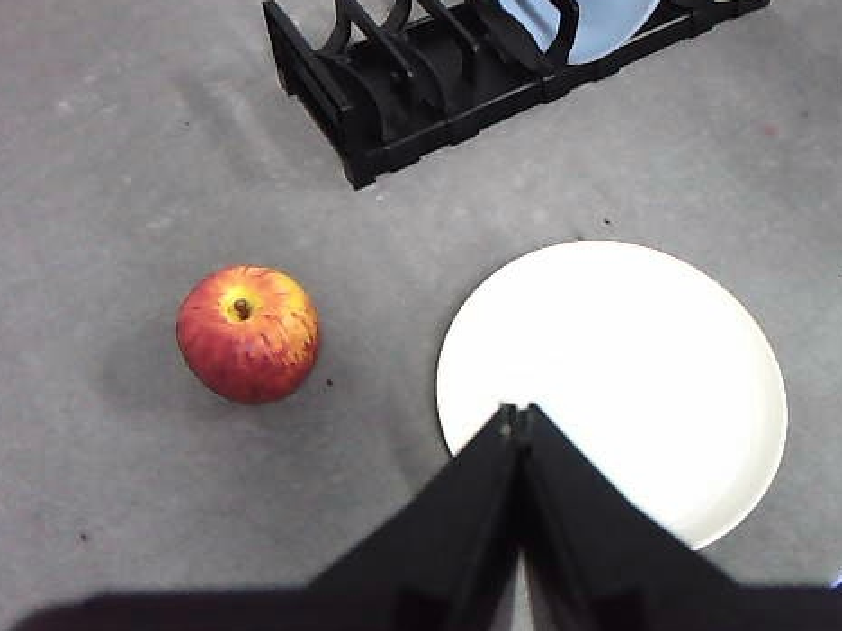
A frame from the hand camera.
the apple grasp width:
2.9in
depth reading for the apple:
17.4in
